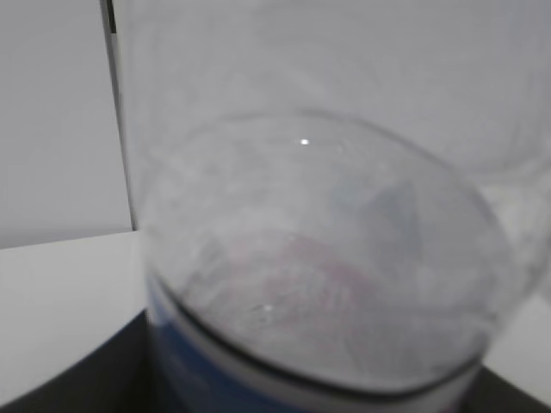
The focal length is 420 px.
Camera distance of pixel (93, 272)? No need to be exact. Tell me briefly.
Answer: The range from the camera to pixel (93, 272) is 0.31 meters.
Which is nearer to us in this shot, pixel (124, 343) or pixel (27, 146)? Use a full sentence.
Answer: Between pixel (124, 343) and pixel (27, 146), the one that comes first in depth is pixel (124, 343).
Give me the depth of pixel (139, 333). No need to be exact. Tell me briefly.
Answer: The distance between the lens and pixel (139, 333) is 0.09 meters.
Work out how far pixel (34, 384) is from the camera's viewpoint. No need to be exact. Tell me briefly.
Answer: By my estimate, pixel (34, 384) is 0.23 meters from the camera.
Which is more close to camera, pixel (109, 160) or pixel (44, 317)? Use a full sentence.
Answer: Between pixel (44, 317) and pixel (109, 160), the nearer to the camera turns out to be pixel (44, 317).
